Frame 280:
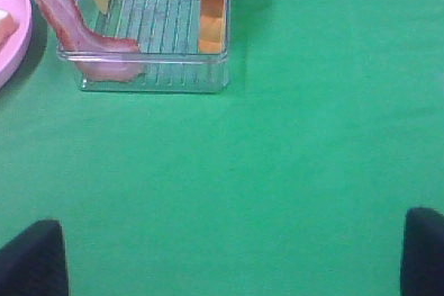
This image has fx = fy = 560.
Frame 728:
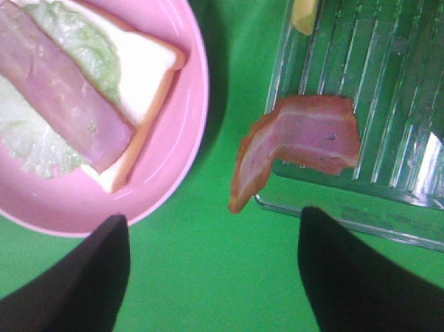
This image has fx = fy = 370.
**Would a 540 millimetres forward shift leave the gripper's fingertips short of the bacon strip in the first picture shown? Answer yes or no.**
No.

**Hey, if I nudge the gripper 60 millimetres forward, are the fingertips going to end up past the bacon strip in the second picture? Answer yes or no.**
No.

